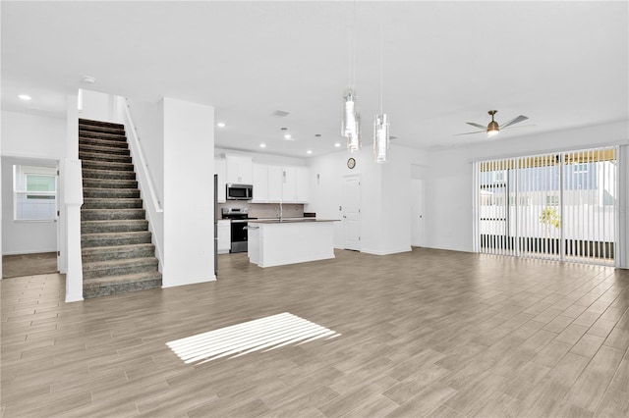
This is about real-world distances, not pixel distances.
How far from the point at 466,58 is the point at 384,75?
921 mm

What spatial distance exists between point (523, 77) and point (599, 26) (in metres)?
1.16

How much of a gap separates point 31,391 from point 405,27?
3.98 meters

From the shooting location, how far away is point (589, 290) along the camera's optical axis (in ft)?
14.9

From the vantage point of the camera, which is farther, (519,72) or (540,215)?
(540,215)

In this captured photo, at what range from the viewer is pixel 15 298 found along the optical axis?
422cm

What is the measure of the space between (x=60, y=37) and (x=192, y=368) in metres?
3.33

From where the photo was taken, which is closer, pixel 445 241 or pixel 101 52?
pixel 101 52

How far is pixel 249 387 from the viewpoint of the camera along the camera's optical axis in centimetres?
215

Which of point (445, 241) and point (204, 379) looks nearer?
point (204, 379)

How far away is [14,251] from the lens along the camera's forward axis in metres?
8.14

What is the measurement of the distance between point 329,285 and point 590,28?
413 cm

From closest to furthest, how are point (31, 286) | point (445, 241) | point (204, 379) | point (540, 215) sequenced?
point (204, 379), point (31, 286), point (540, 215), point (445, 241)

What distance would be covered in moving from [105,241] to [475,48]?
5732 millimetres

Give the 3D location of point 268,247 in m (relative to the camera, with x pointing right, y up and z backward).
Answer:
(-0.93, -0.79, -6.62)

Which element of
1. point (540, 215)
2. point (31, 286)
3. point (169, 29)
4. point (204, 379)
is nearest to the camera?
point (204, 379)

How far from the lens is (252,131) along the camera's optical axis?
7.18m

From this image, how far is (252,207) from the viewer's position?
9.77m

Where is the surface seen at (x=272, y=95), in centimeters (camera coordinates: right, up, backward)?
(-62, 169, -484)

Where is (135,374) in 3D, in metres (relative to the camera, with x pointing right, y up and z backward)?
(-1.27, -1.18, -2.32)

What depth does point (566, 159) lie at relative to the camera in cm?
694

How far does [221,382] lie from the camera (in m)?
2.21

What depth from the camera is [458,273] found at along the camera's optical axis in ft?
19.0
